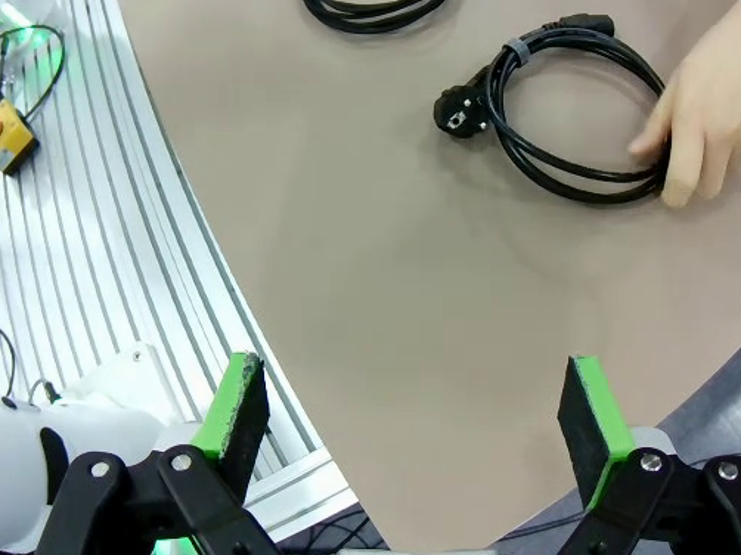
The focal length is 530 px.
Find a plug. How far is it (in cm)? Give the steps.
Position in the image: (459, 112)
Opposite edges: (434, 105), (482, 102)
Size in the image = sqrt((482 - 434)**2 + (105 - 102)**2) = 48 px
Real size ~ 3.5 cm
Distance = focal length * real size / size in the image = 530 * 3.5 / 48 = 38.6 cm
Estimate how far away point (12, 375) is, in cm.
51.4
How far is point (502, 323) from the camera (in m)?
0.332
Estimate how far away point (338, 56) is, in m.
0.436
